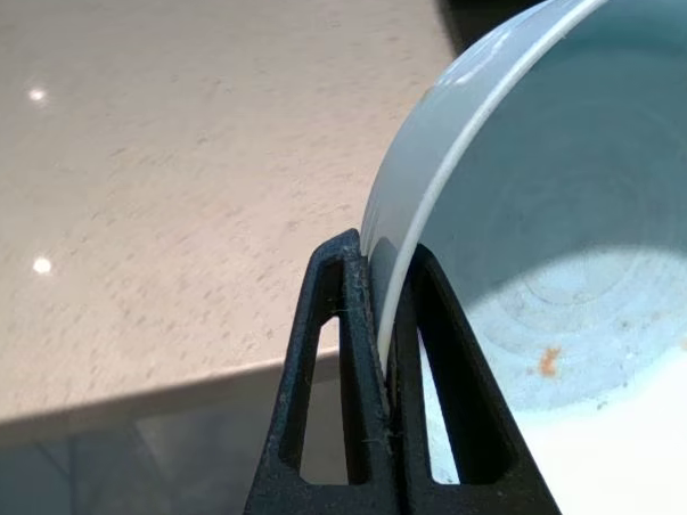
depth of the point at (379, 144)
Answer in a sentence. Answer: From where the picture was taken, the point at (379, 144) is about 0.529 m away.
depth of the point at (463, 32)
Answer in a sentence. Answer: From where the picture was taken, the point at (463, 32) is about 0.595 m away.
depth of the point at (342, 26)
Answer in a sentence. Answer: From where the picture was taken, the point at (342, 26) is about 0.604 m away.
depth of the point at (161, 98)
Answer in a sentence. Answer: From where the picture was taken, the point at (161, 98) is about 0.552 m away.
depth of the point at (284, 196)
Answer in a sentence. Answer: From where the picture was taken, the point at (284, 196) is about 0.501 m away.
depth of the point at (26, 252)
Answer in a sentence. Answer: From where the picture was taken, the point at (26, 252) is about 0.466 m away.
